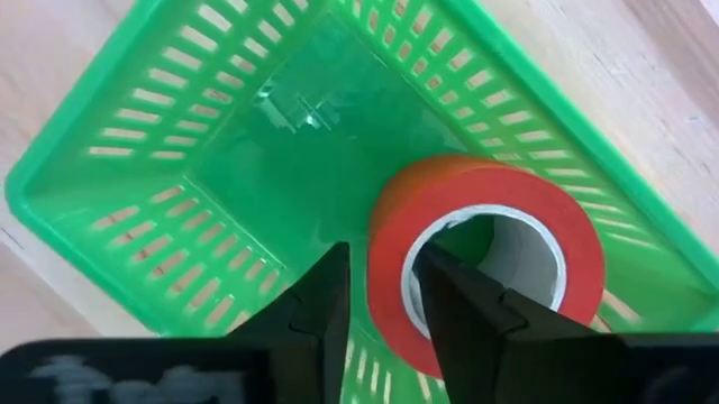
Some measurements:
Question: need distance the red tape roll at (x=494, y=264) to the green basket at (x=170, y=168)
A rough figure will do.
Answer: Around 0.12 m

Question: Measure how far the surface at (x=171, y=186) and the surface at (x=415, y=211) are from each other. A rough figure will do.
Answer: Around 0.10 m

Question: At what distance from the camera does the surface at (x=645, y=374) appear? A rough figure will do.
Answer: Around 0.04 m

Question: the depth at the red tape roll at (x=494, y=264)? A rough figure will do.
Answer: Around 0.13 m

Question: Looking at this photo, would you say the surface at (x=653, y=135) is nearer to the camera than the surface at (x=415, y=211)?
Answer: No

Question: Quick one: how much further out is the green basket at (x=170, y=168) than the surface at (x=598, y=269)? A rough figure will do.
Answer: Around 0.04 m

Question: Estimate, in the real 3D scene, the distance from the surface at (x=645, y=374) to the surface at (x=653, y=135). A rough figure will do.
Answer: Around 0.14 m

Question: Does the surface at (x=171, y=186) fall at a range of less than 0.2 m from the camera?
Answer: Yes

